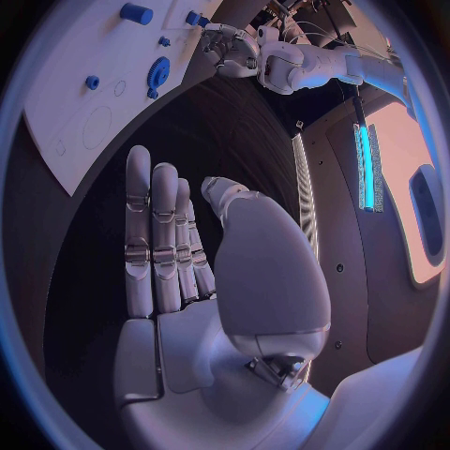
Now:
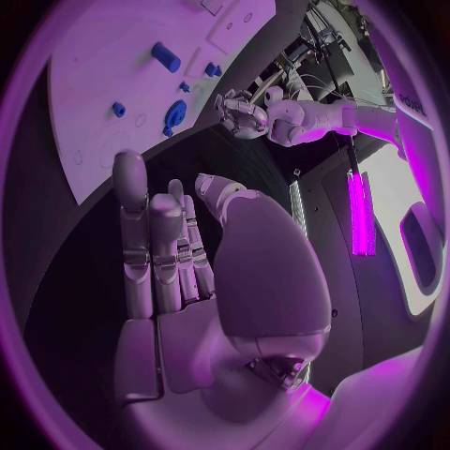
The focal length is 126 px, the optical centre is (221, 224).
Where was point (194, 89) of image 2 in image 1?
[176, 42]
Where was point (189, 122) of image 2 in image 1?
[176, 79]
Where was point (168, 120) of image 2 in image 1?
[151, 81]
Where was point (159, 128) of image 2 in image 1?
[143, 92]
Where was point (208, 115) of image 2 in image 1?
[197, 69]
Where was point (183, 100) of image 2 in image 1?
[165, 56]
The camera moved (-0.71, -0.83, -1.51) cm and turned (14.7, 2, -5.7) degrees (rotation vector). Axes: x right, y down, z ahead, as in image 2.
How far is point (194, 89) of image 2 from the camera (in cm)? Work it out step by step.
Match in image 1: (176, 42)
Lens distortion: too large to triangulate
Depth ≈ 22.1 cm
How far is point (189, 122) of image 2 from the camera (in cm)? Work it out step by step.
Match in image 1: (176, 79)
Lens distortion: too large to triangulate
Depth ≈ 34.7 cm
